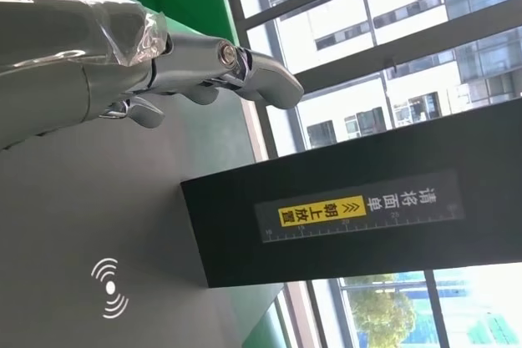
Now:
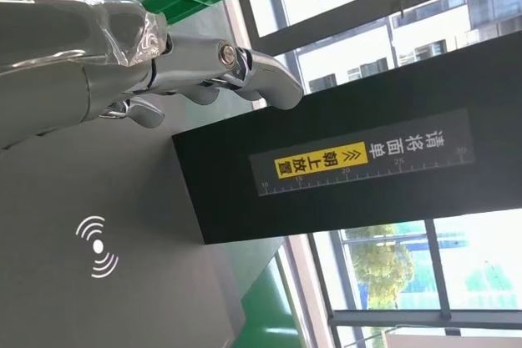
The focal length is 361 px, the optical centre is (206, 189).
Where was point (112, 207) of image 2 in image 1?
[122, 247]
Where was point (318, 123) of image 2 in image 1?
[319, 176]
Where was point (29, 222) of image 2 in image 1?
[50, 263]
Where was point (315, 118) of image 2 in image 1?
[316, 171]
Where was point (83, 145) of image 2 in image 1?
[101, 191]
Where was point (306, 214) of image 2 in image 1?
[308, 262]
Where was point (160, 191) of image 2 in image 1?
[168, 235]
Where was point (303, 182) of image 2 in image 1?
[305, 231]
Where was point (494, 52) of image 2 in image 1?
[477, 120]
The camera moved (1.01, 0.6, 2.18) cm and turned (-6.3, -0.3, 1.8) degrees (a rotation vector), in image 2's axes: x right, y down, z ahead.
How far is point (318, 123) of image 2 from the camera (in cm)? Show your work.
In image 1: (319, 176)
Lens distortion: small
With the camera's turn undone = (319, 176) rotated by (6.3, 0.3, -1.8) degrees = (321, 132)
Disparity in y = 132 − 123 = 9 px, too small to triangulate
Depth by eye ≈ 35.2 cm
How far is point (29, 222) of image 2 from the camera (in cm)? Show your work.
In image 1: (50, 263)
Lens distortion: small
With the camera's turn undone = (50, 263) rotated by (6.3, 0.3, -1.8) degrees = (57, 227)
Disparity in x = 57 − 29 = 28 px
Pixels from centre = 57 − 206 = -149 px
Depth = (focal length × move right − pixels from centre × move ahead) / disparity = (361 × 1.01 − (-149) × 2.18) / 28 = (364.61 − (-324.82)) / 28 = 689.43 / 28 = 24.6 cm
